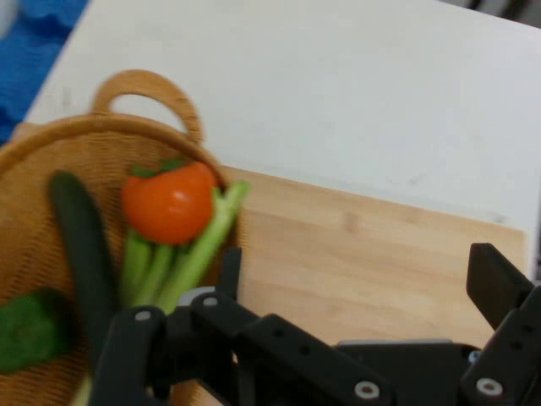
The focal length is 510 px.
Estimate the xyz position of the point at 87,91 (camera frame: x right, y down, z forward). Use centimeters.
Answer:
(-21.1, -12.7, 59.1)

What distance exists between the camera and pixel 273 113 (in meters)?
0.599

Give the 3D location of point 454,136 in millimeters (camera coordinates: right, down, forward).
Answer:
(216, -77, 606)

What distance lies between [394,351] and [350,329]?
0.404 metres

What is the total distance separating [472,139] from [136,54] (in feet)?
1.345

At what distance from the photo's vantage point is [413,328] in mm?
511

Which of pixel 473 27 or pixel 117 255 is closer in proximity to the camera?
pixel 117 255

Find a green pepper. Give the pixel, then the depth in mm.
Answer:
(30, 330), 411 mm

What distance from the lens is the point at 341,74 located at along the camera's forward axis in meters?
0.626

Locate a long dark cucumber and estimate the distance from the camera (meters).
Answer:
(84, 246), 0.457 meters

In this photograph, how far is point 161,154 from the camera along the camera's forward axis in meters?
0.517

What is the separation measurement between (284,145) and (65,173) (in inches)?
9.26

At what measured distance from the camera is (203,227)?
0.458 metres

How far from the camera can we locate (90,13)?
2.075 feet

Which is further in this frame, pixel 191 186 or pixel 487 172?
pixel 487 172

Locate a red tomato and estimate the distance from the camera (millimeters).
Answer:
(169,201), 438 millimeters

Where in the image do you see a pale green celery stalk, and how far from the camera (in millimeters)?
(190, 253), 467 millimeters

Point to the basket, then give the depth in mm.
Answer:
[50, 144], 498 mm

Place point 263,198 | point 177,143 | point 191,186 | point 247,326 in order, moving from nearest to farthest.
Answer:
point 247,326 → point 191,186 → point 177,143 → point 263,198

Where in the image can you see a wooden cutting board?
(373, 261)

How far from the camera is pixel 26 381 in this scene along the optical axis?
1.546 feet

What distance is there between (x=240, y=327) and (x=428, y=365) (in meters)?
0.043

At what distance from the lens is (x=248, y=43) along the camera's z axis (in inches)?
24.90
